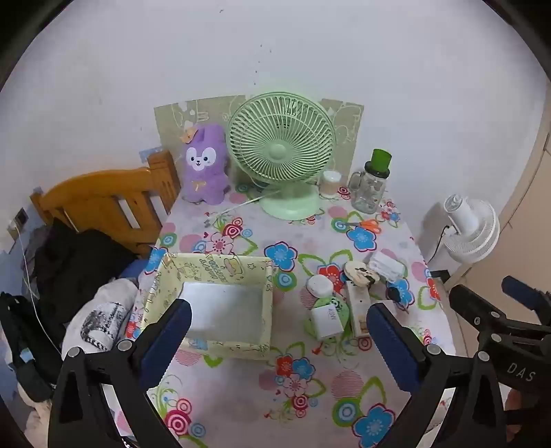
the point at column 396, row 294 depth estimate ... 41 cm.
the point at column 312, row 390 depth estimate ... 29 cm.
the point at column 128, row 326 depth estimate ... 33 cm.
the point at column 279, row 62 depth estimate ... 39 cm.
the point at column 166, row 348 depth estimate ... 8 cm.
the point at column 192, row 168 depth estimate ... 52 cm.
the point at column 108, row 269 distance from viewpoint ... 66 cm.
